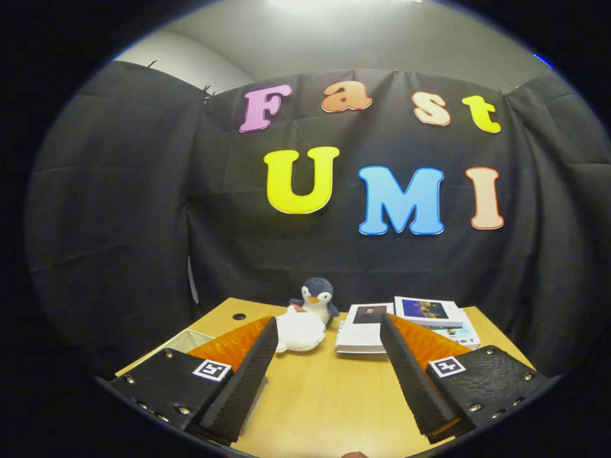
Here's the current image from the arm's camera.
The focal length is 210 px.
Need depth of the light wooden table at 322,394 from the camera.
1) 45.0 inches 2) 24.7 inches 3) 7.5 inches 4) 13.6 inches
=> 4
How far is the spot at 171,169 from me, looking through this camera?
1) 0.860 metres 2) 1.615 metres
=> 1
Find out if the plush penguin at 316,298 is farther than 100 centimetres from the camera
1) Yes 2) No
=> 2
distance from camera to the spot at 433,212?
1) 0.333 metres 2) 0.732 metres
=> 2
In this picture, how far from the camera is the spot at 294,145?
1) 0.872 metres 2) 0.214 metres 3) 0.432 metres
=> 1
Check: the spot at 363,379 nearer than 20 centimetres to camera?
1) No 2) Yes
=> 1
